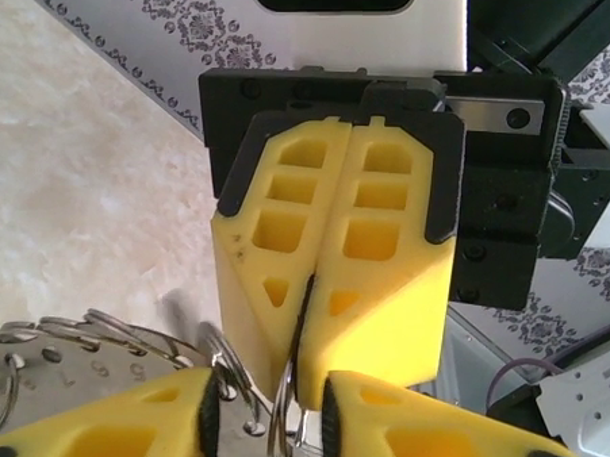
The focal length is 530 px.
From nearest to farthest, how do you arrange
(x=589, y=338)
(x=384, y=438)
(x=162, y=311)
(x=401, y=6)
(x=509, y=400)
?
(x=384, y=438) < (x=401, y=6) < (x=162, y=311) < (x=509, y=400) < (x=589, y=338)

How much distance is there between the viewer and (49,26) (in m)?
0.541

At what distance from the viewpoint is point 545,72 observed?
21.4 centimetres

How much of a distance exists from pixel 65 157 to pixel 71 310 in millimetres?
152

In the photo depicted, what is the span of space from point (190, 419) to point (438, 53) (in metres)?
0.123

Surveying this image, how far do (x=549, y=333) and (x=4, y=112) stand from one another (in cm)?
77.6

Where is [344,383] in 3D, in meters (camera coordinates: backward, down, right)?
(-0.086, 0.024, 0.006)

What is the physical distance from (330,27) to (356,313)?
0.299 ft

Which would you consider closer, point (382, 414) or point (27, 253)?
point (382, 414)

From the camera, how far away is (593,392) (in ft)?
1.475

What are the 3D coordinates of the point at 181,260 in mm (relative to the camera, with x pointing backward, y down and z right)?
(-479, 29, -112)

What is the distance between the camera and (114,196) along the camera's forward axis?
46.5 centimetres

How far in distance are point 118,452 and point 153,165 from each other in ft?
1.581

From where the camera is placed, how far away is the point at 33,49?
50.2 cm

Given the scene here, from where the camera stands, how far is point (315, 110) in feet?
0.455

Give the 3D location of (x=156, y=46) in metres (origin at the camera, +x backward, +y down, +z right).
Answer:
(-0.654, -0.231, -0.189)

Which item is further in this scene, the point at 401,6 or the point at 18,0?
the point at 18,0

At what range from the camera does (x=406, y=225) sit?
0.108 metres

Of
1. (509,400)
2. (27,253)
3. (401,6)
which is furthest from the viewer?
(509,400)

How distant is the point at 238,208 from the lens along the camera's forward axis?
0.378ft

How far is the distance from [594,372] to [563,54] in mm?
335

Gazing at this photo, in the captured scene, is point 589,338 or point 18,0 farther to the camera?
point 589,338

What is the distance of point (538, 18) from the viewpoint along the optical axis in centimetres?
19.4
